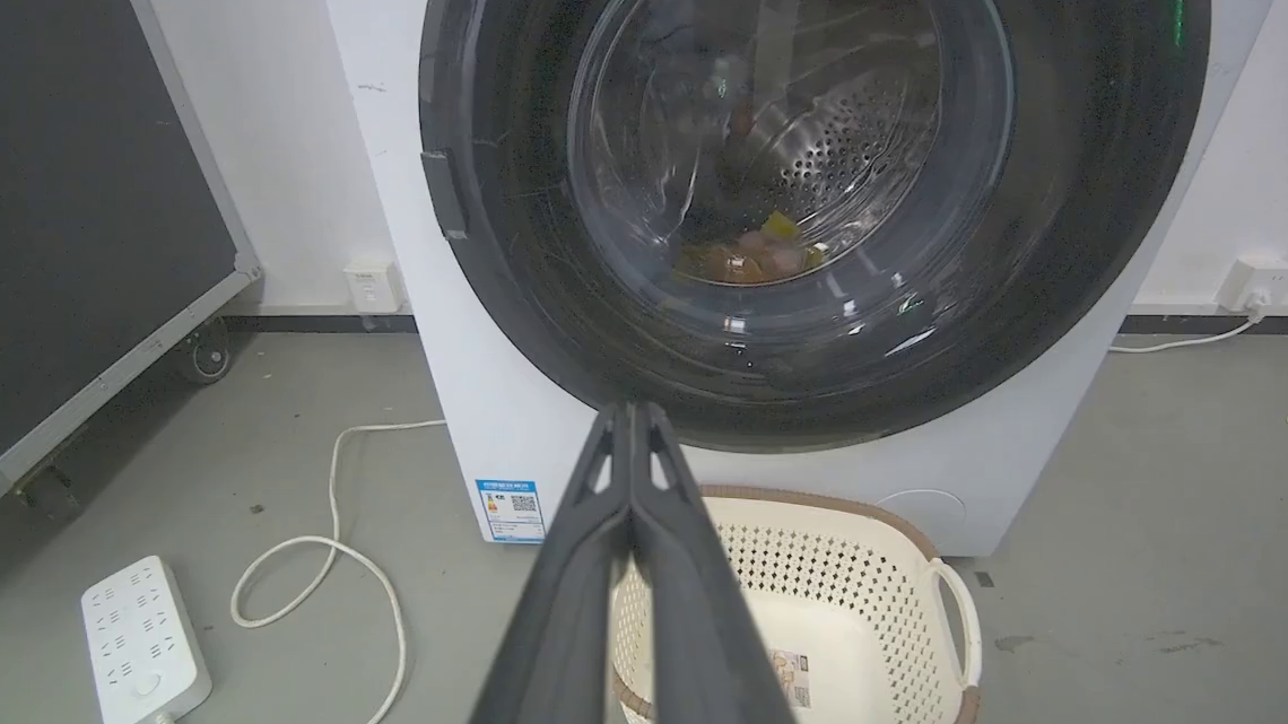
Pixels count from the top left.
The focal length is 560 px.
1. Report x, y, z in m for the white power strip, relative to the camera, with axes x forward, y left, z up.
(0.569, 0.527, -0.316)
